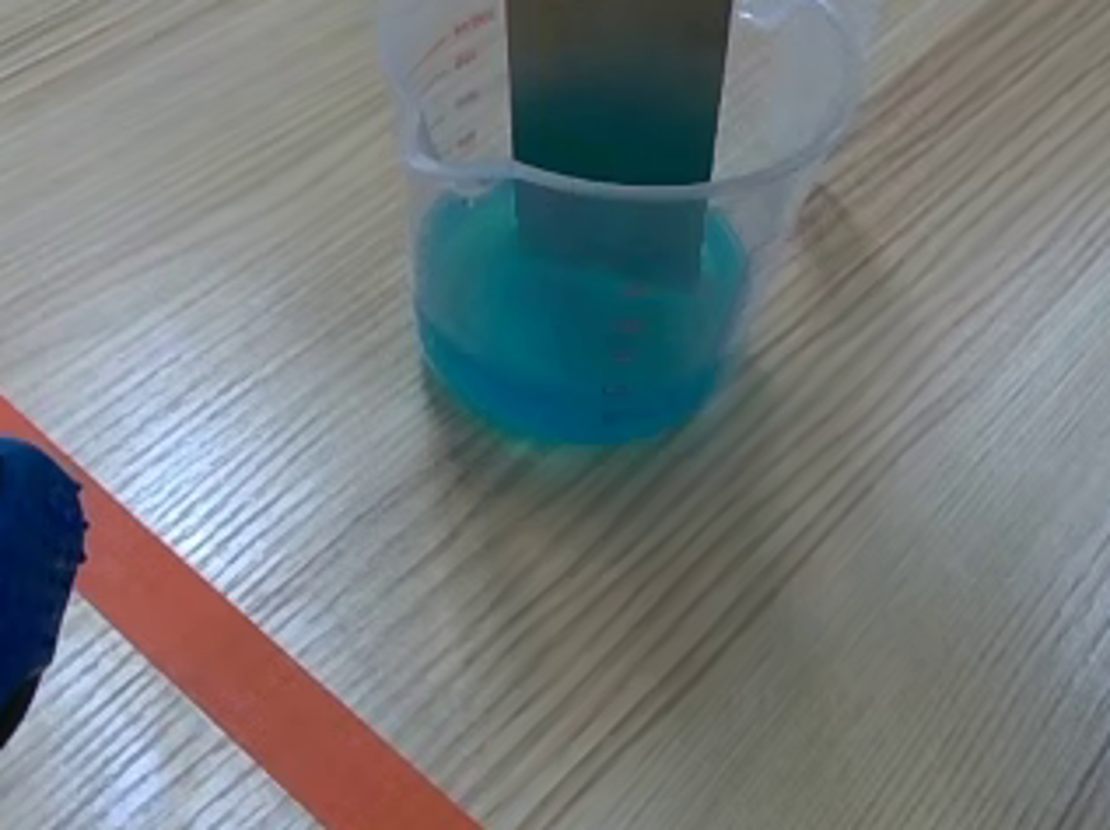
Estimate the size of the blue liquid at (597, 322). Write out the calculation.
True span ~ 6.8 cm
Edges: (418, 300), (734, 339)
Apparent span = sqrt((734 - 418)**2 + (339 - 300)**2) = 318 px
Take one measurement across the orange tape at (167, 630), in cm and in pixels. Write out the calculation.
True span ~ 1.9 cm
Edges: (144, 656), (208, 586)
Apparent span = sqrt((208 - 144)**2 + (656 - 586)**2) = 95 px
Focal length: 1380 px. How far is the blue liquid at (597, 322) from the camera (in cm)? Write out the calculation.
Depth = focal length * true span / apparent span = 1380 * 6.8 / 318 = 29.5 cm
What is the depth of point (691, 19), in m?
0.250
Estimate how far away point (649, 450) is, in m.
0.311
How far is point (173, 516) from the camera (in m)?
0.292
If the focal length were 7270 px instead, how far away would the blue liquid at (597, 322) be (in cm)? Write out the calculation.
Depth = focal length * true span / apparent span = 7270 * 6.8 / 318 = 155.5 cm
